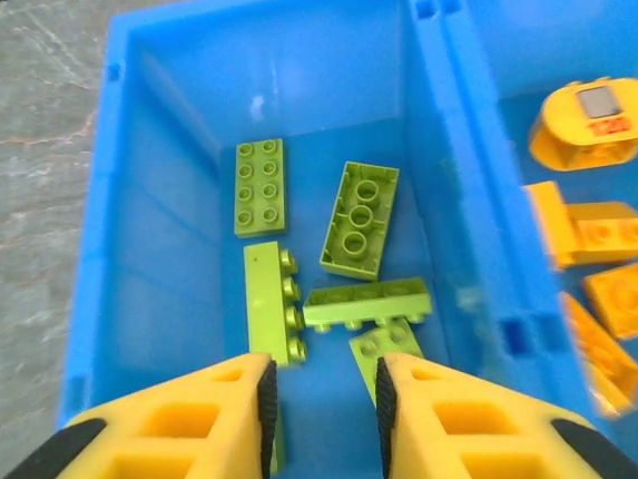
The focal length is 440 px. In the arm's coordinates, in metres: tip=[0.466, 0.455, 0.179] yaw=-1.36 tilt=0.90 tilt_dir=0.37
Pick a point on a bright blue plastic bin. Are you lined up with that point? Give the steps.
Bright blue plastic bin: at (440, 88)
Where the gripper would land, going straight down: (380, 391)
Gap right in the picture ~ 0.036 m
Gap up in the picture ~ 0.104 m
Picture right, in the arm's axes = (cos(yaw), sin(yaw)) = (cos(-1.36), sin(-1.36)) = (0.209, -0.978)
Picture up, in the arm's axes = (-sin(yaw), cos(yaw)) = (0.978, 0.209)
Move = gap right * picture right + gap up * picture up = 0.036 * (0.209, -0.978) + 0.104 * (0.978, 0.209) = (0.109, -0.013) m
New position = tip + move = (0.466, 0.455) + (0.109, -0.013) = (0.575, 0.442) m
Length of the move = sqrt(0.109**2 + (-0.013)**2) = 0.110 m
Lined up (within 0.02 m)? 0.110 >= 0.02, so no
